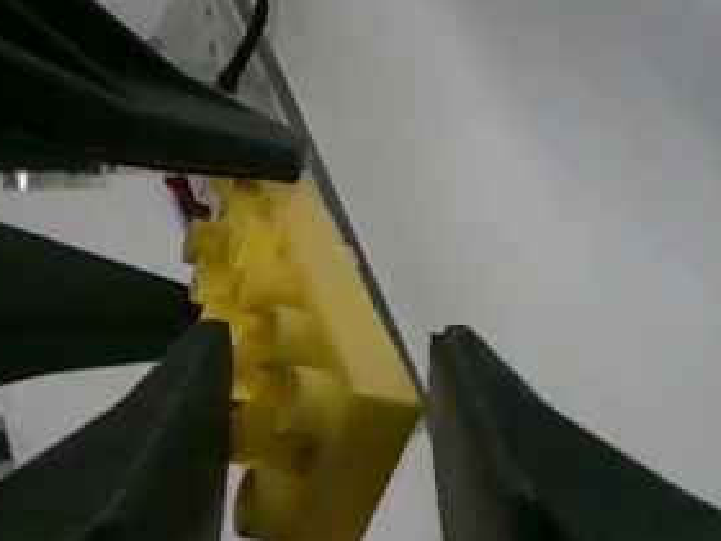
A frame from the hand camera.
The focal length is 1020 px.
Would you say the spot at pixel (305, 382) is behind the spot at pixel (96, 261), depth-wise, from the camera's view? (yes/no)
=> No.
Between the spot at pixel (585, 465) and the spot at pixel (297, 426), which is at greater depth?
=> The spot at pixel (297, 426).
distance from camera to the spot at pixel (614, 305)? No need to be exact. Write numbers in words.
=> Three hundred ninety-three millimetres.
Tell me how far it is between the spot at pixel (585, 465) and the spot at pixel (305, 382). No need to be exact. Write numbers in words.
=> Forty-one millimetres.
Estimate the true distance between the spot at pixel (614, 305) and the spot at pixel (297, 426). No need to be exact. Write numbers in words.
=> Two hundred ninety millimetres.
How far from the spot at pixel (699, 83) is the spot at pixel (704, 63)? No need to be exact. Write numbers in words.
=> Seven millimetres.
